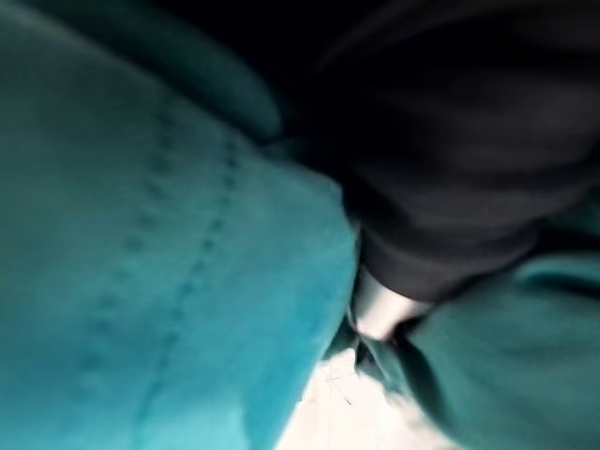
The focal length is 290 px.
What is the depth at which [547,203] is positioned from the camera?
0.07 m

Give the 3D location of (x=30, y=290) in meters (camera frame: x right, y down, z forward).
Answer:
(-0.073, 0.012, 0.078)

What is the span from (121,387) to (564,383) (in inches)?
4.84

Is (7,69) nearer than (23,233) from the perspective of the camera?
Yes

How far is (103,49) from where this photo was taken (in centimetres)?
6.2

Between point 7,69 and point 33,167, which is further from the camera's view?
point 33,167

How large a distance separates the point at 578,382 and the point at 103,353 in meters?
0.13

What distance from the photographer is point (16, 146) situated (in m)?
0.07

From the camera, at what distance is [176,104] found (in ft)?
0.21

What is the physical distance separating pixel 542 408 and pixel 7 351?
0.13 metres

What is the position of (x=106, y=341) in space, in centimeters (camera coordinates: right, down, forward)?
(-6.0, 3.0, 8.8)

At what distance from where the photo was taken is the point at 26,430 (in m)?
0.07

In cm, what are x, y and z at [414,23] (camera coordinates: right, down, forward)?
(2.2, -4.5, 6.0)

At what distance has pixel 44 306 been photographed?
8.0 centimetres

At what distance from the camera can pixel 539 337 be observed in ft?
0.25

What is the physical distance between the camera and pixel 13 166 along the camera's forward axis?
0.07 metres

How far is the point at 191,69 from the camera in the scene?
6.9 centimetres

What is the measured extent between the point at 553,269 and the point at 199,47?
10.3 cm

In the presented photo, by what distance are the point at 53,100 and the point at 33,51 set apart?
29mm
